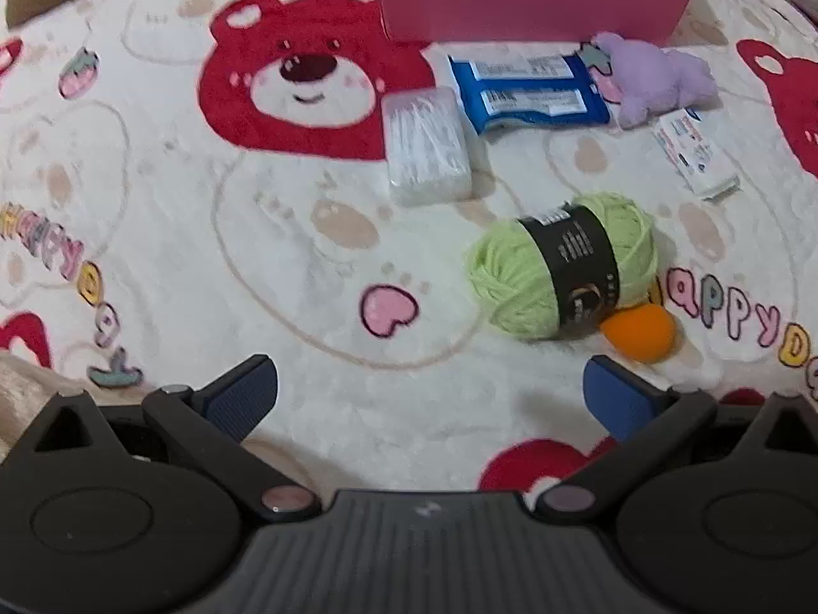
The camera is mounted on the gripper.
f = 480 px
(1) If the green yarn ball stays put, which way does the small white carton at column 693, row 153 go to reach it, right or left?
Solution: left
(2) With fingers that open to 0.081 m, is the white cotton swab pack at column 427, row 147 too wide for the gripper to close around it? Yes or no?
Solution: No.
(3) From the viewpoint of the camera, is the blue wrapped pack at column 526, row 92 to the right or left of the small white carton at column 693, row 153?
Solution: left
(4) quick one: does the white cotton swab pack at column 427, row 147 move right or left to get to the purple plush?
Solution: right
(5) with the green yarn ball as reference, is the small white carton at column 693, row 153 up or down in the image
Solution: up
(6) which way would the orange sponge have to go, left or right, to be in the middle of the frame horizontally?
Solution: left
